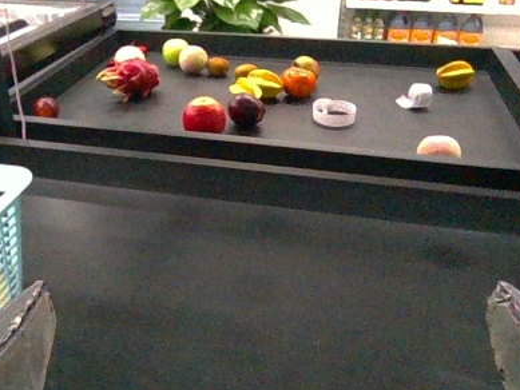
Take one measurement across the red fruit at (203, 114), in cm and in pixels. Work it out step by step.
True span: about 8.9 cm
Edge pixels: (183, 114), (225, 114)
Apparent span = 225 - 183 = 42 px
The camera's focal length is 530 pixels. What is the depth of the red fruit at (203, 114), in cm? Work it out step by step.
Depth = focal length * true span / apparent span = 530 * 8.9 / 42 = 112.3 cm
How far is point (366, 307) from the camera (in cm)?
70.8
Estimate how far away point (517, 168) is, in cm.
86.8
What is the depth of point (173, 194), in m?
0.946
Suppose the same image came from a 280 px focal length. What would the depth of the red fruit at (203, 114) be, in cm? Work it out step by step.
Depth = focal length * true span / apparent span = 280 * 8.9 / 42 = 59.3 cm
